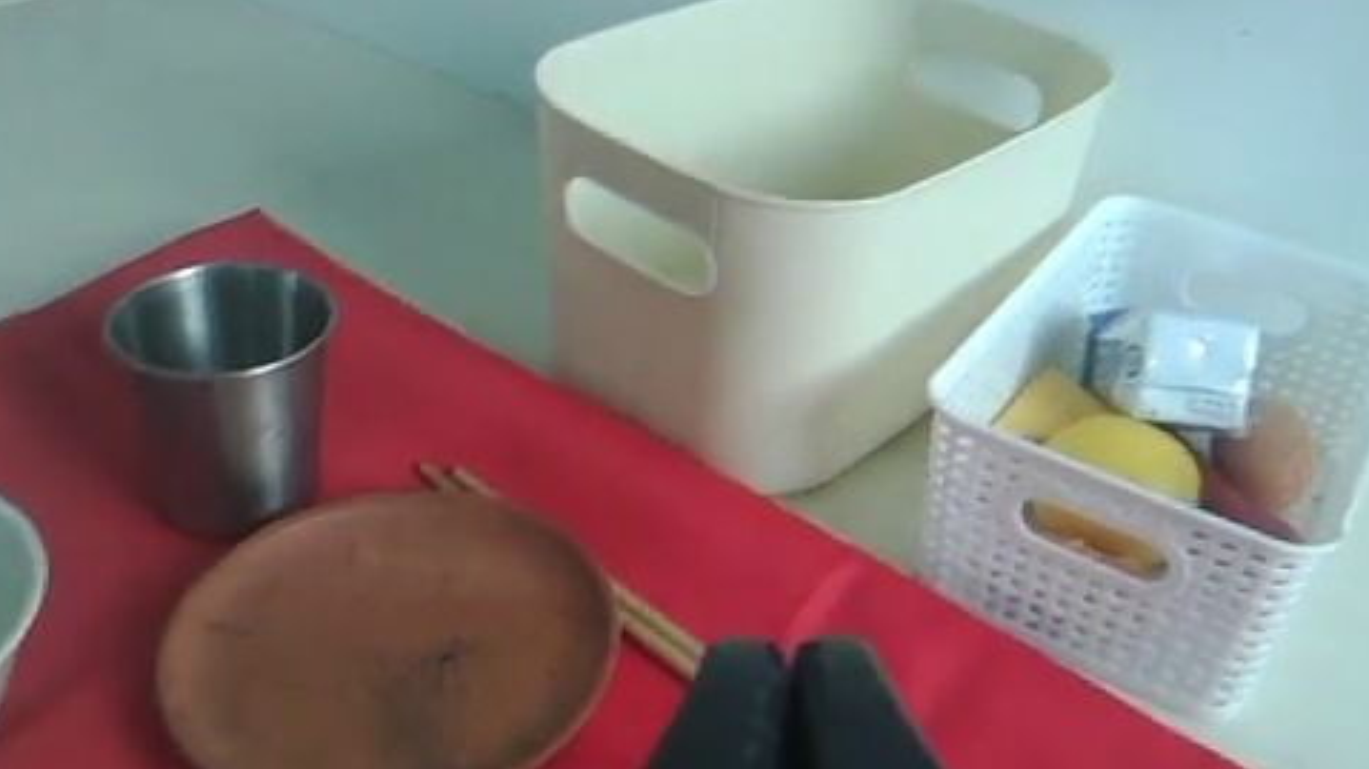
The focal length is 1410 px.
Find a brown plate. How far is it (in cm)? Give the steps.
Location: (395, 650)
Opposite edges: (161, 656), (613, 656)
Span in pixels = 613 - 161 = 452 px
Real span: about 14.6 cm
Depth = focal length * real span / span in pixels = 1410 * 14.6 / 452 = 45.5 cm
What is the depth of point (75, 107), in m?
0.843
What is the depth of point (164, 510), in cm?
53.6
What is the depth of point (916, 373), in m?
0.594
